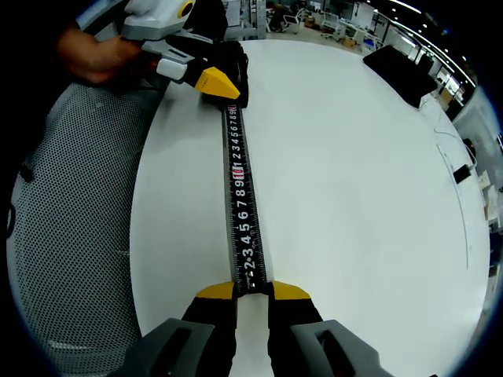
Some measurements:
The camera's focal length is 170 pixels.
[request] What width must the gripper clear to close on the black tape measure?
[reply] 2.2 cm.
[request] Report the depth value at the black tape measure.
[reply] 12.1 cm.
